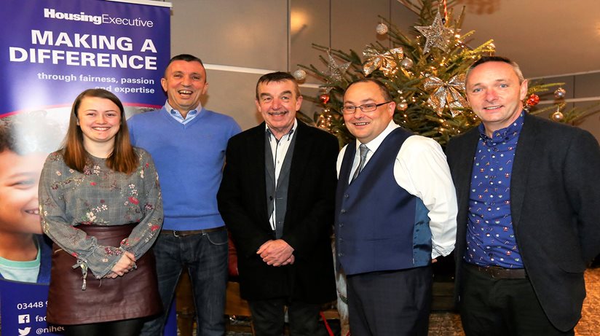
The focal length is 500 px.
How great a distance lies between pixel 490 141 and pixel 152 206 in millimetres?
1546

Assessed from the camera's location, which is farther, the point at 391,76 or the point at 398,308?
the point at 391,76

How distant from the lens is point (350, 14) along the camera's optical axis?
5715 mm

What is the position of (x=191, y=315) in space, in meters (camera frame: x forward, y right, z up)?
(3.48, -0.75, -1.02)

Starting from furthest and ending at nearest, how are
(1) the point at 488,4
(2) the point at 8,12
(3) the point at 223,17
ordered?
(1) the point at 488,4, (3) the point at 223,17, (2) the point at 8,12

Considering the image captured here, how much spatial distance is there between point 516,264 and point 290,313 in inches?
45.6

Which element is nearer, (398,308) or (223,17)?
(398,308)

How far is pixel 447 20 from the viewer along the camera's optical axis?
412 centimetres

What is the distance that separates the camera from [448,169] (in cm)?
221

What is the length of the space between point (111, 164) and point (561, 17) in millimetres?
5625

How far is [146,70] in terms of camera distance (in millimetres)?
3404

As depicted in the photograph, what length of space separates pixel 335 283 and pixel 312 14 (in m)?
3.51

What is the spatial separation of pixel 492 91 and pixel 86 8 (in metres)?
2.54

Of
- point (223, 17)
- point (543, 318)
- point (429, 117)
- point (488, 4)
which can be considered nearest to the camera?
point (543, 318)

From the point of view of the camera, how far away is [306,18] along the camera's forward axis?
5266 mm

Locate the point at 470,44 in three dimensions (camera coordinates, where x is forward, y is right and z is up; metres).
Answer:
(7.32, 2.47, 1.78)

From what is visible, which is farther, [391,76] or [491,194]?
[391,76]

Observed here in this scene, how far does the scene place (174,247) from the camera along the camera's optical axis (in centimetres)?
264

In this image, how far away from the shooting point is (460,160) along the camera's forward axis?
7.13ft

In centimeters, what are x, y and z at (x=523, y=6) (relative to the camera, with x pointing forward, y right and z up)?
(577, 256, 184)

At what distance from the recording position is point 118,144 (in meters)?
2.36

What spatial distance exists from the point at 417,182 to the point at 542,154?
482mm

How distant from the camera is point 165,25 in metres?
3.47
